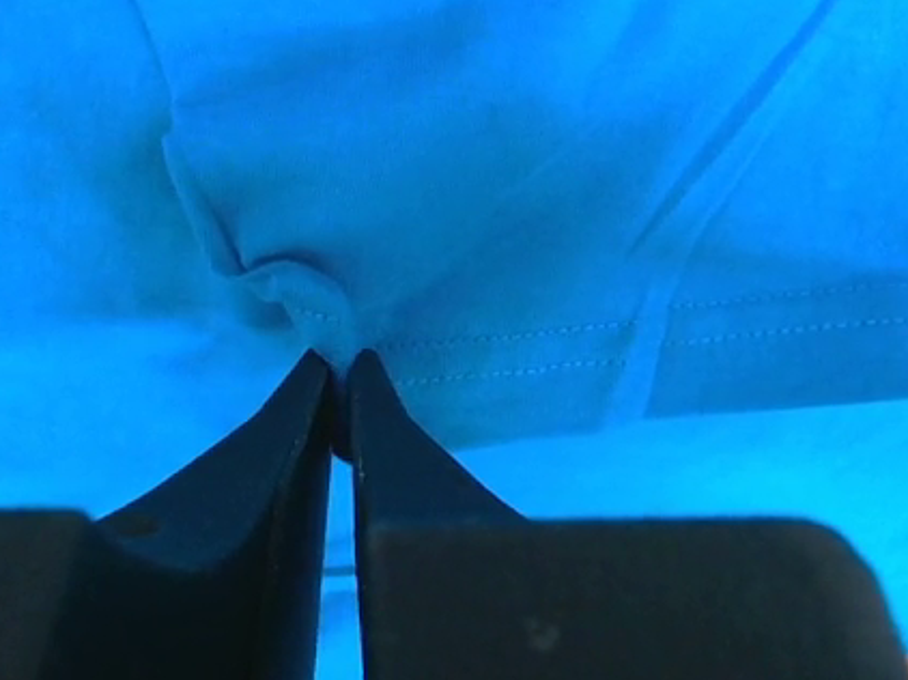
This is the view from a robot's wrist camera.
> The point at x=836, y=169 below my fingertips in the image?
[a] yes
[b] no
[b]
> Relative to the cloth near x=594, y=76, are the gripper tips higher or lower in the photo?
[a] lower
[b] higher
[a]
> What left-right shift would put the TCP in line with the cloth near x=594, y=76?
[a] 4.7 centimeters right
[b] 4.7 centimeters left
[a]
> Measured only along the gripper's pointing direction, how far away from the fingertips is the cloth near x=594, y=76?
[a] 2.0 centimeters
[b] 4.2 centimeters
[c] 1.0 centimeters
[b]
